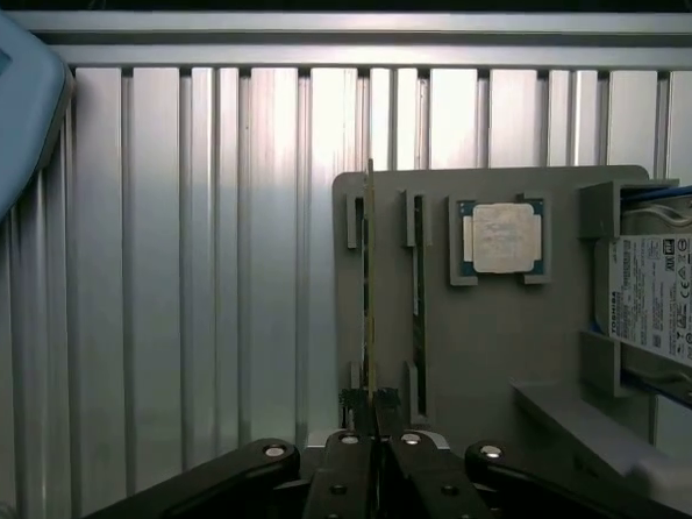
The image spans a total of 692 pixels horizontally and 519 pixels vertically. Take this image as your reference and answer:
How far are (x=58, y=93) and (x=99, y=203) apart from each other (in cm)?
7.1

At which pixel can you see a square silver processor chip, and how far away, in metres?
(504, 239), 0.287 metres

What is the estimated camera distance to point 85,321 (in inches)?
12.13

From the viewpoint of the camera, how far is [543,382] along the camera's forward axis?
30.2 cm

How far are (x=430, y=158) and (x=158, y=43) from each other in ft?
0.65

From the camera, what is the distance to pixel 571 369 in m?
0.30

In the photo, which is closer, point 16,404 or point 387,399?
point 387,399

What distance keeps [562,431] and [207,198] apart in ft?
0.83

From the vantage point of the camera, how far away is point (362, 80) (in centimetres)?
30.9

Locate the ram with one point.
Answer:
[370,283]

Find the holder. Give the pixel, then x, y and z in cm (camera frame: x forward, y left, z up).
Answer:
(490, 363), at (30.2, -9.5, -6.9)

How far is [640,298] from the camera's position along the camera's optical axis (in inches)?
9.77

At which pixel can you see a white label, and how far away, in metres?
[658,299], 0.234 metres

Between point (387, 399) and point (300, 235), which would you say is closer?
point (387, 399)

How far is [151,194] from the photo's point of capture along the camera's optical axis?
1.004 feet

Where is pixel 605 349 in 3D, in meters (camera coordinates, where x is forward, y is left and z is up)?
(0.275, -0.155, -0.054)

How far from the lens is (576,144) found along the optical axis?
307mm

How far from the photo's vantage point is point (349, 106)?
1.005 feet

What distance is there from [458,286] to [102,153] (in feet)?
0.83

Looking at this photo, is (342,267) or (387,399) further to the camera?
(342,267)

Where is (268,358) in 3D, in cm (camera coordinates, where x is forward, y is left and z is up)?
(30.8, 5.3, -6.7)
